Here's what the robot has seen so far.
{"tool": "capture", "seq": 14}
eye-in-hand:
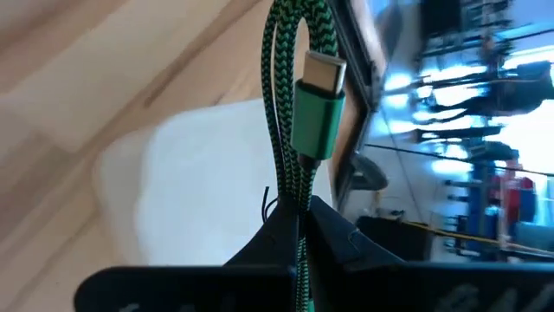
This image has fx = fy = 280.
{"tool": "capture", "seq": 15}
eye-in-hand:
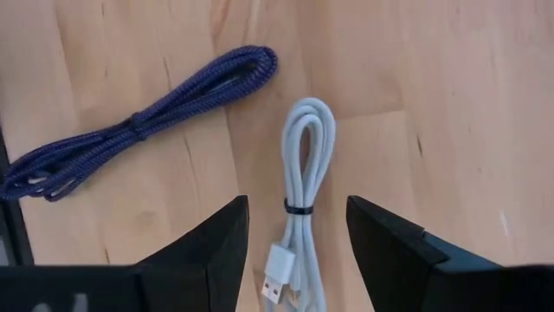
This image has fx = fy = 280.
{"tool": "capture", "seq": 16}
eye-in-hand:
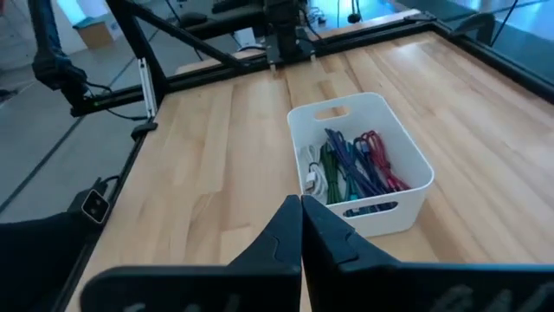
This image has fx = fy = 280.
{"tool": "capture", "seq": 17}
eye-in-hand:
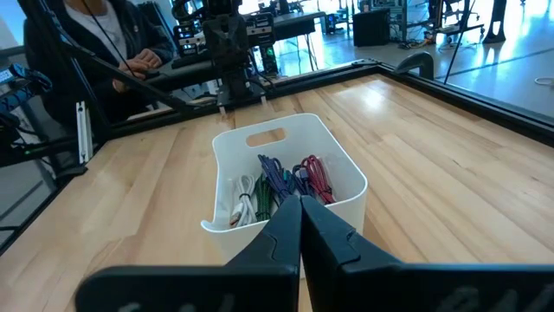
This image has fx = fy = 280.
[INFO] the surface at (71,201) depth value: 475 millimeters
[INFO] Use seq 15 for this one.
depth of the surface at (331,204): 153 millimeters
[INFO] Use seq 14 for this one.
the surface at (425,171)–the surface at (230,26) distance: 4100 millimeters
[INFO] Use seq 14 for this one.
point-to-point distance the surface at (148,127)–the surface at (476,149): 4203 millimeters
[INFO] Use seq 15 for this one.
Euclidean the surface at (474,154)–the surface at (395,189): 42 millimeters
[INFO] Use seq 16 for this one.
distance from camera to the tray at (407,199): 282 millimeters
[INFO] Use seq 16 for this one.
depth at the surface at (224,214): 410 millimeters
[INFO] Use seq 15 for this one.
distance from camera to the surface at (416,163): 144 millimeters
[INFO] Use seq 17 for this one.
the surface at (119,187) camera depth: 482 millimeters
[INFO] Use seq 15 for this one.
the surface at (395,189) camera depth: 147 millimeters
